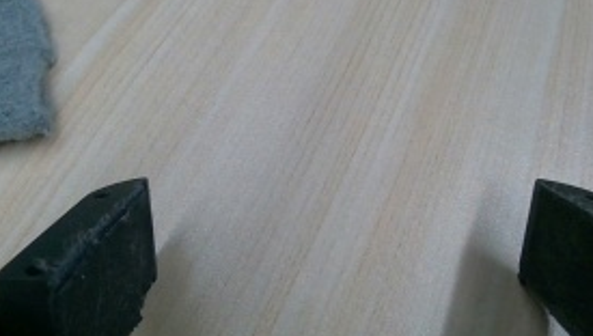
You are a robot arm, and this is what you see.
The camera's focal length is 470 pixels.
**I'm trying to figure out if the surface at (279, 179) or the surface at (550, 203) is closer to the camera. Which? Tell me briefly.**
The surface at (550, 203), it seems.

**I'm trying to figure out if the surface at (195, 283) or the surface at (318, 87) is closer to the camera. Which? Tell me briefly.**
The surface at (195, 283), it seems.

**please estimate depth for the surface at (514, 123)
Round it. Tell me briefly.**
Maybe 5 inches.

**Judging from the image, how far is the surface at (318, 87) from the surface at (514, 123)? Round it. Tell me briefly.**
It's about 2 inches.

